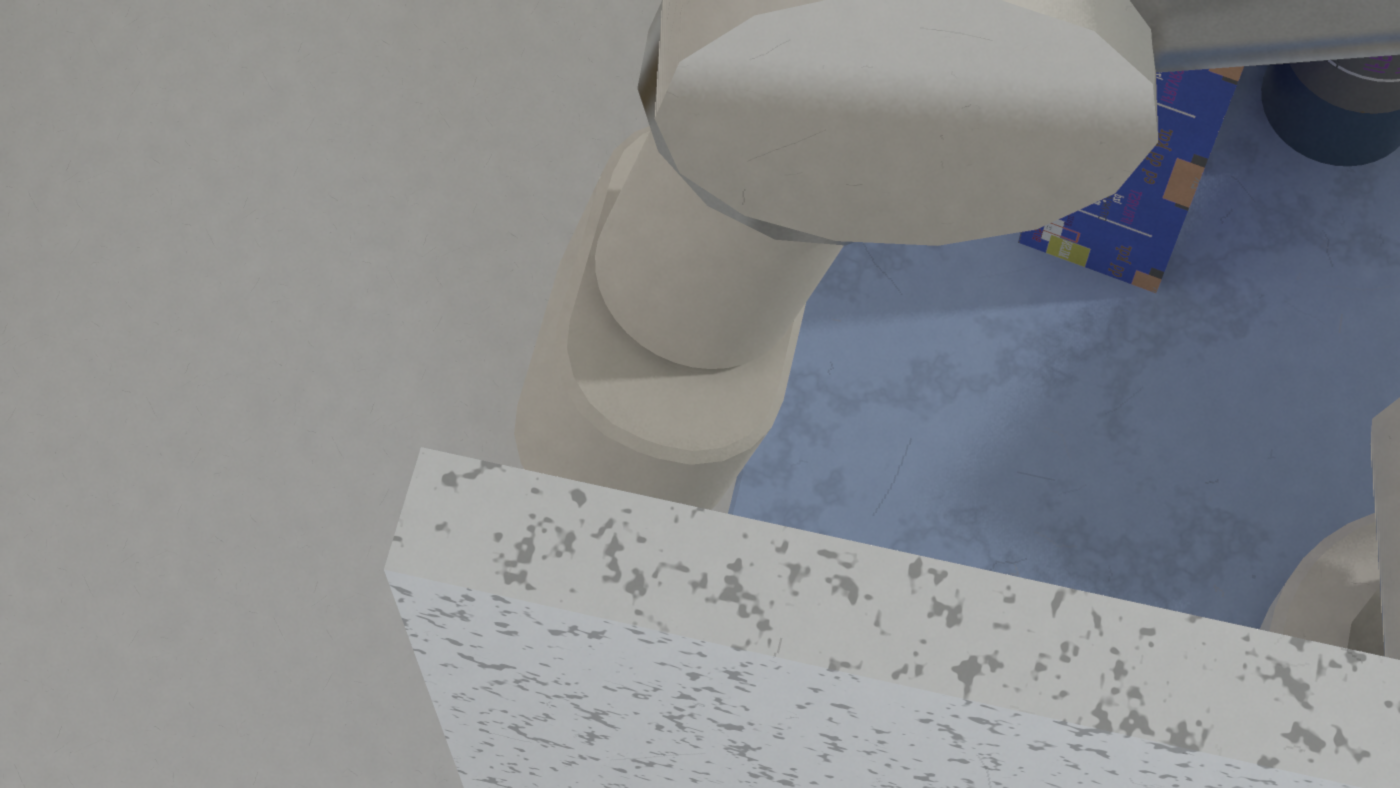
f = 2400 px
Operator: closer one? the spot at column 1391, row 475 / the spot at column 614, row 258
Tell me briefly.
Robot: Closer: the spot at column 614, row 258
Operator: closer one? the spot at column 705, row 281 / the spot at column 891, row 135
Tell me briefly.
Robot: Closer: the spot at column 891, row 135
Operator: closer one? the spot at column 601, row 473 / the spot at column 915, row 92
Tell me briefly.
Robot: Closer: the spot at column 915, row 92
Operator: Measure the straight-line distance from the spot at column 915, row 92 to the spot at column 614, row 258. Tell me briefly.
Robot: ~14.9 cm
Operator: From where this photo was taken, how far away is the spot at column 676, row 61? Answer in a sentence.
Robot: The depth is 42.6 cm.
